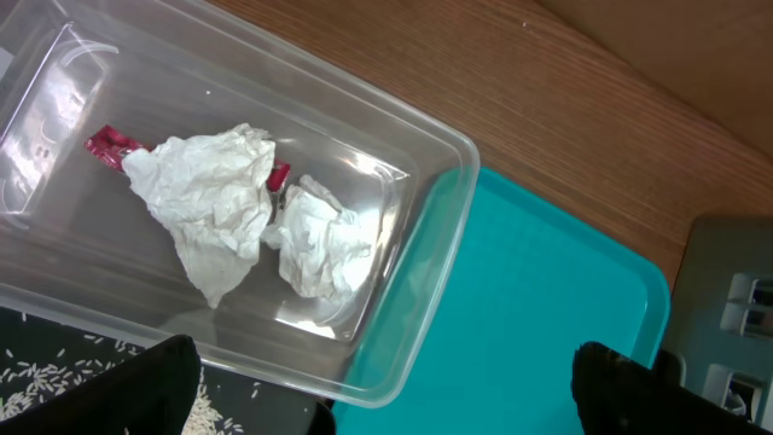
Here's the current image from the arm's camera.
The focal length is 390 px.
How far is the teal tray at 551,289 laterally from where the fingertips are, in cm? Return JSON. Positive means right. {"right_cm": 16.8}
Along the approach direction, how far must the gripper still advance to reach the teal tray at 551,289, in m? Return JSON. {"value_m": 0.257}
